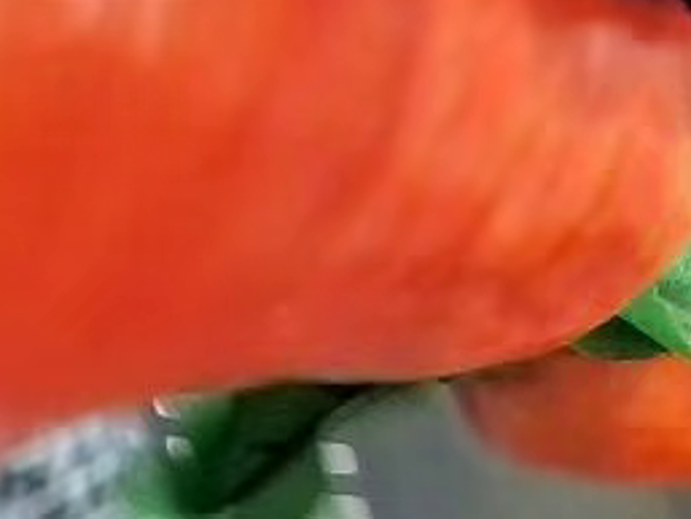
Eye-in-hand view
1. If I'm looking through this camera, how far away is point (x=248, y=87) in centimetres?
7.1
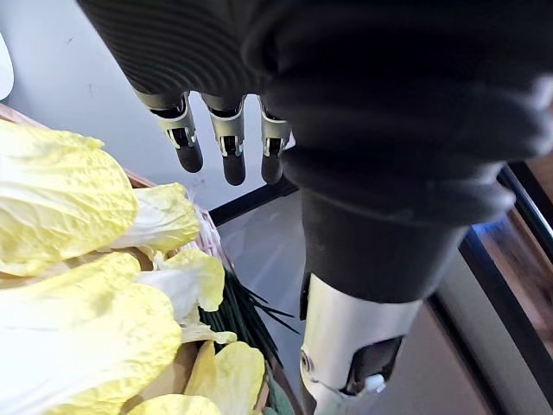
2. If I'm looking through this camera, how far away is point (x=461, y=152) in centimetres?
4.9
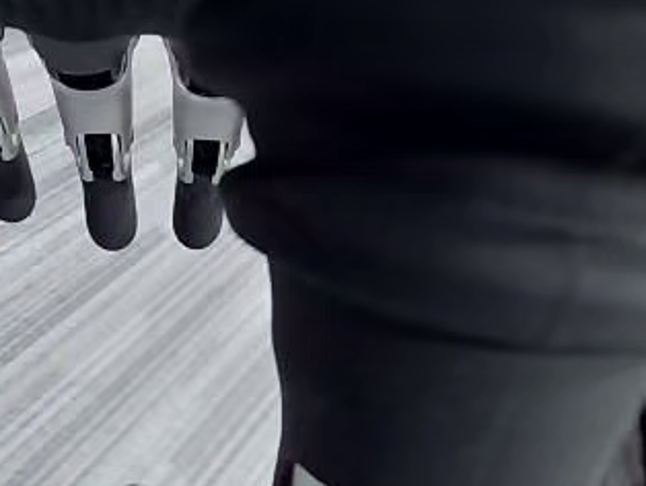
3. If I'm looking through this camera, how far away is point (x=192, y=402) in centimetres?
72.8
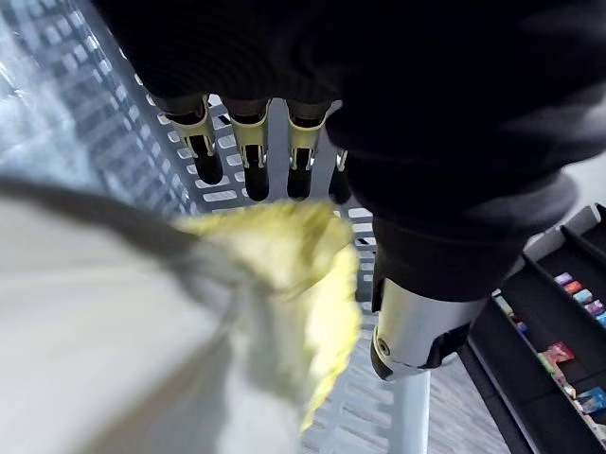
4. If I'm looking through this camera, how far away is point (x=320, y=232) in centimetres?
16.7
